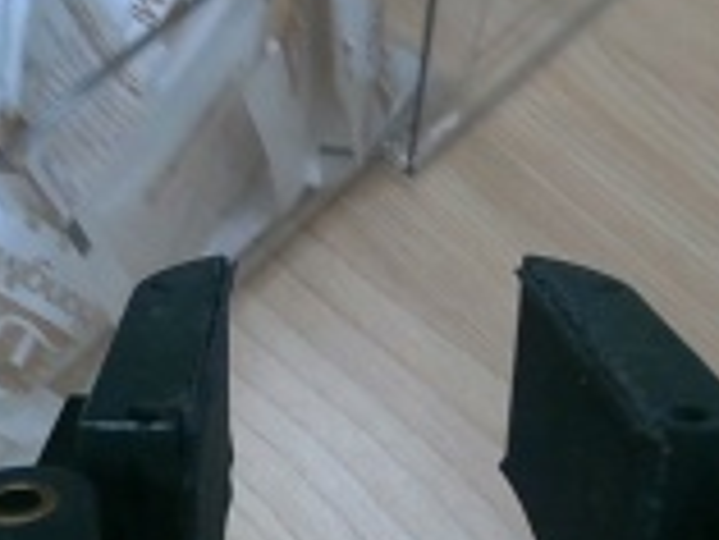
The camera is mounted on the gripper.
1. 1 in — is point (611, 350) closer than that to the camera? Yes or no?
no
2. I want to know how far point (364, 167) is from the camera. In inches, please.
About 10.3 in.
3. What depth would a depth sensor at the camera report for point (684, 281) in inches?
I'd say 9.8 in.
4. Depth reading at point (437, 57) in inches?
It's 9.6 in away.
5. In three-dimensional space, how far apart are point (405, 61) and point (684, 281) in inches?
Just about 3.4 in.
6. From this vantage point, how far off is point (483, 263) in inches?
Maybe 9.8 in.
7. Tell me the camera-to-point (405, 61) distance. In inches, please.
Close to 9.2 in.
